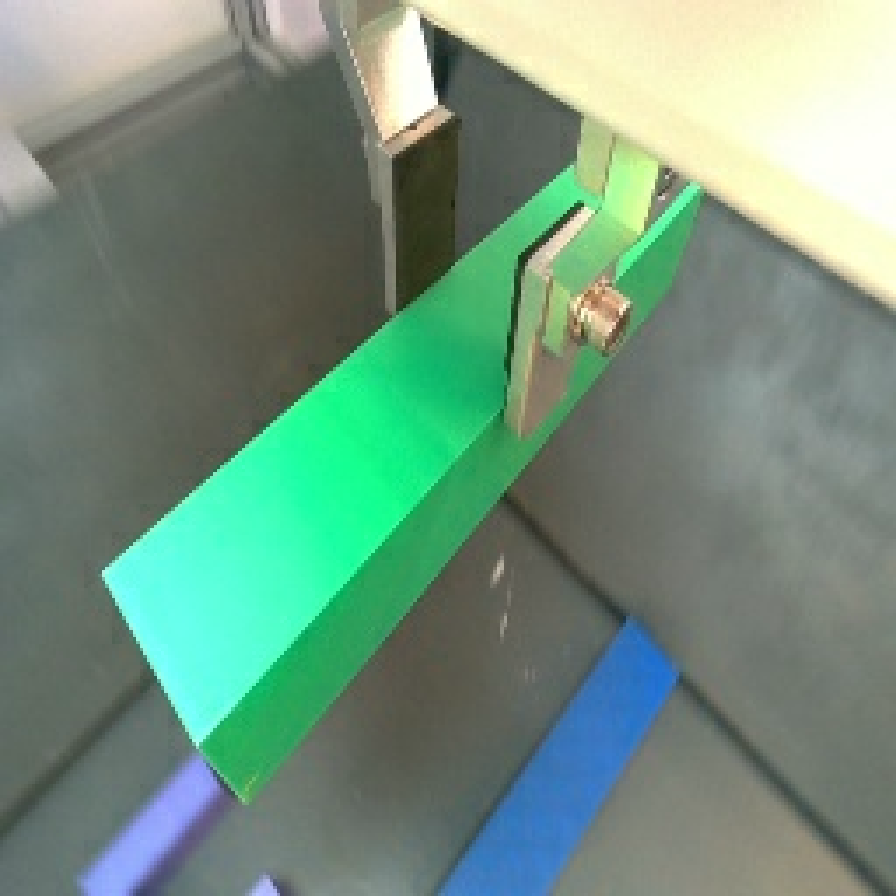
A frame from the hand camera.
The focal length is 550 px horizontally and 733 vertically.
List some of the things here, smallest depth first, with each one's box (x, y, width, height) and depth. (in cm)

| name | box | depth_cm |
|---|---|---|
| blue rectangular block | [441, 620, 238, 276] | 27.8 |
| purple block | [77, 756, 154, 140] | 28.6 |

